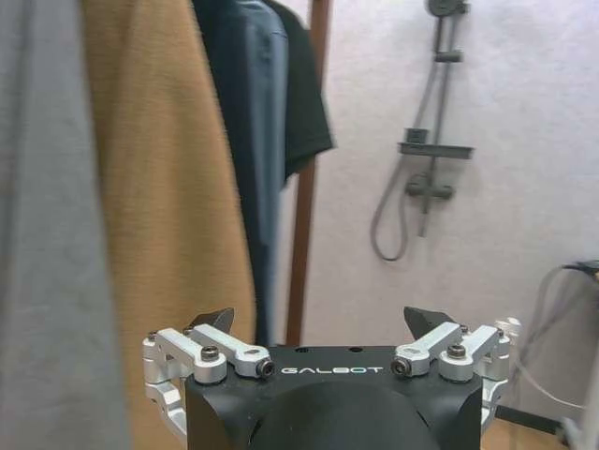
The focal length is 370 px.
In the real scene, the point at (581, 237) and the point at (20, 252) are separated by 1.73 meters, point to point.
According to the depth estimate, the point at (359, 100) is 1.65 meters from the camera.
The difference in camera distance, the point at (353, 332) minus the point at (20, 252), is 1.57 meters.
